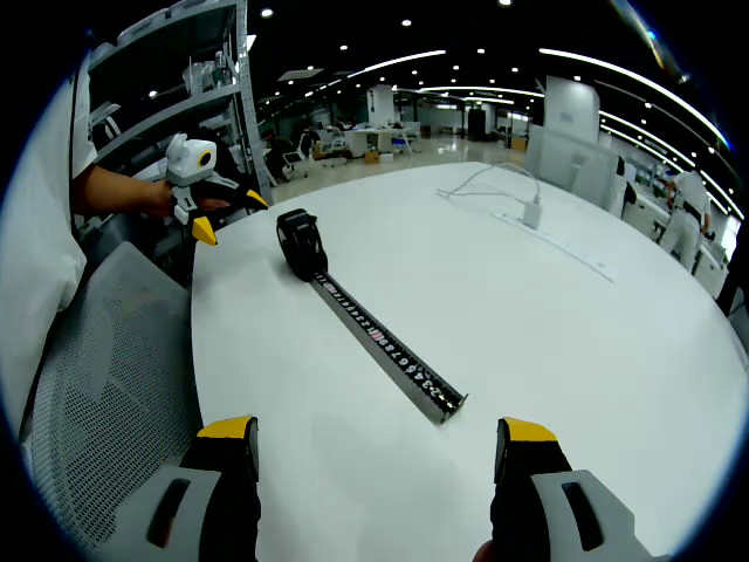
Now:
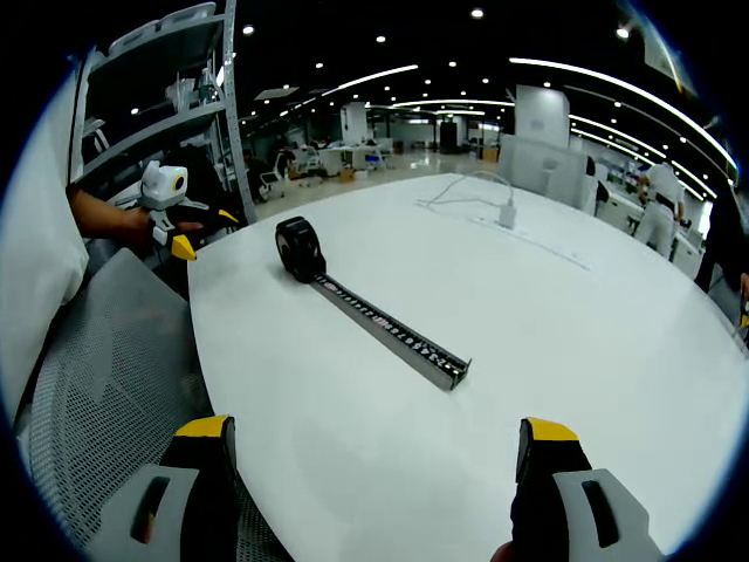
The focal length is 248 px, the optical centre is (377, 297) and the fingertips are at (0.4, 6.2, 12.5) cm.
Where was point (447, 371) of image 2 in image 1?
[440, 403]
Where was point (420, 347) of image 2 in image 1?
[415, 370]
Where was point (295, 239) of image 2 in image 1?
[294, 234]
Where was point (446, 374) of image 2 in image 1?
[438, 406]
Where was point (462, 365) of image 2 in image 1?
[458, 398]
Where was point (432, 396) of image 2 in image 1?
[423, 424]
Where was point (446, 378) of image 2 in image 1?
[437, 411]
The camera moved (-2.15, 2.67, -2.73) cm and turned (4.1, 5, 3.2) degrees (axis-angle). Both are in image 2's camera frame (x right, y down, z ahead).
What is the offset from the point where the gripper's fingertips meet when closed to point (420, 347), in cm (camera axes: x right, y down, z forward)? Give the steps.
Match in image 1: (415, 370)
Lens distortion: small
Corrected for the turn = (415, 370) rotated by (-4.1, -5, -3.2) degrees = (398, 387)
Disparity in y = 387 - 347 = 40 px
Pixels from centre = 387 - 297 = 90 px
Depth = (focal length · move down - pixels from centre · move ahead) / disparity = (248 · 2.67 - 90 · (-2.73)) / 40 = (662.16 - (-245.7)) / 40 = 907.86 / 40 = 22.7 cm
Right of the camera = (x - centre x) · depth / focal length = (420 - 377) · 22.7 / 248 = 3.9 cm
Down from the camera = (y - centre y) · depth / focal length = (347 - 297) · 22.7 / 248 = 4.6 cm
From the fingertips = (right, down, depth) - fingertips = (3.9, 4.6, 22.7) - (0.4, 6.2, 12.5) = (3.5, -1.6, 10.2) cm
Would the fingertips close on that exact spot? no
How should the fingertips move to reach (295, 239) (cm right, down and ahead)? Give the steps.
Match in image 1: (294, 234)
Lens distortion: small
Corrected for the turn = (294, 234) rotated by (-4.1, -5, -3.2) degrees = (268, 256)
Disparity in x = 268 - 295 = -27 px
Pixels from centre = 268 - 377 = -109 px
Depth = (focal length · move right - pixels from centre · move ahead) / disparity = (248 · (-2.15) - (-109) · (-2.73)) / (-27) = (-533.2 - 297.57) / (-27) = -830.77 / (-27) = 30.8 cm
Right of the camera ≈ -10.8 cm
Down from the camera ≈ -7.6 cm
From the fingertips = (right, down, depth) - fingertips = (-10.8, -7.6, 30.8) - (0.4, 6.2, 12.5) = (-11.2, -13.8, 18.3) cm
Would the fingertips close on that exact spot? no
